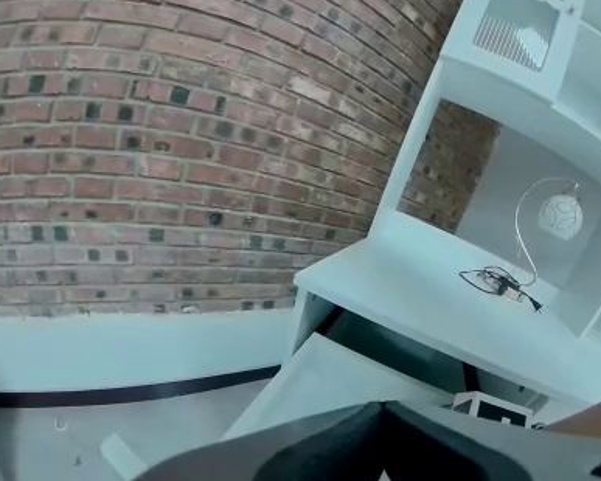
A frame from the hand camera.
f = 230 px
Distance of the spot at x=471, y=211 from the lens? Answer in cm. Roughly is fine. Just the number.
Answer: 112
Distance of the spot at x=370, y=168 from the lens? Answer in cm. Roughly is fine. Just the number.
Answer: 83
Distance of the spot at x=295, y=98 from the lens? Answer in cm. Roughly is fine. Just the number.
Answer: 66
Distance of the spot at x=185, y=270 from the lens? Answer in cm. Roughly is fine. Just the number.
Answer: 74
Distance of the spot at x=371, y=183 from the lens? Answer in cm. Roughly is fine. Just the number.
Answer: 86
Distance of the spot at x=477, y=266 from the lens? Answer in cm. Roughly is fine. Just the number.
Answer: 64
